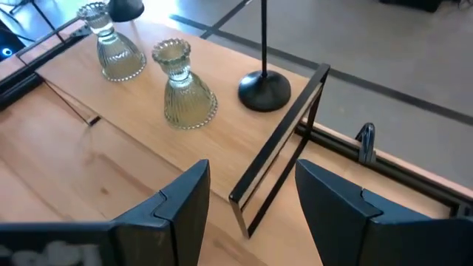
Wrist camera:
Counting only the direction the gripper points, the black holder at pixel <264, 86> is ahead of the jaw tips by 20.3 cm.
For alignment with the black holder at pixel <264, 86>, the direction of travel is right.
